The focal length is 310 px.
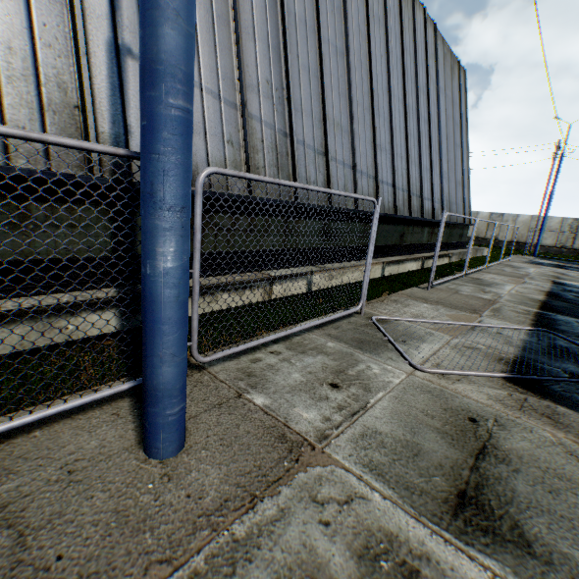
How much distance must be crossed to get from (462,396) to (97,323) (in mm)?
4566

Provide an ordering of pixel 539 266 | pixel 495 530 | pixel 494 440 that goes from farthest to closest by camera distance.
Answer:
pixel 539 266, pixel 494 440, pixel 495 530

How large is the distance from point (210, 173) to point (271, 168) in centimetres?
439

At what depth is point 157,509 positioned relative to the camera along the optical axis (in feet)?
6.43

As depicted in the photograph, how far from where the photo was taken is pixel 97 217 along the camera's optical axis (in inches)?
179

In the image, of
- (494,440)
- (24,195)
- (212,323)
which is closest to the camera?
(494,440)

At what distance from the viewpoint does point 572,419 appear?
3.33 m

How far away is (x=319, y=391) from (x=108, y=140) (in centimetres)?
456

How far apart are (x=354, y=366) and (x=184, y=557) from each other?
8.92 ft

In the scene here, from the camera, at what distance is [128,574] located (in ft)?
5.32

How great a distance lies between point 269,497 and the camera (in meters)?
2.12

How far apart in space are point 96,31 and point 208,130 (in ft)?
6.55

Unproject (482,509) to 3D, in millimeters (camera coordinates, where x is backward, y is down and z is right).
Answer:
(-2176, 1494, 1311)

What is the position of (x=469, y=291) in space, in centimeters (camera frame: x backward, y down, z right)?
(-922, 6, 529)

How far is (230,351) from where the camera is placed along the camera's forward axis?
369 centimetres

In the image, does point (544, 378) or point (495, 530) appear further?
point (544, 378)

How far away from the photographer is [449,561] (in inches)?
72.0

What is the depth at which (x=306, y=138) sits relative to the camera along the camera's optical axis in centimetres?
791

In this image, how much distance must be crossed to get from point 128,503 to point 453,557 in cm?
196

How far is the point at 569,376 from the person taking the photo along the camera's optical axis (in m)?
4.33

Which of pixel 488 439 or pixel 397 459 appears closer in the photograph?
pixel 397 459

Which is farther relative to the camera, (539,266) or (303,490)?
(539,266)

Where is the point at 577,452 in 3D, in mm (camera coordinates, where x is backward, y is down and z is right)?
(-2827, 1448, 2560)
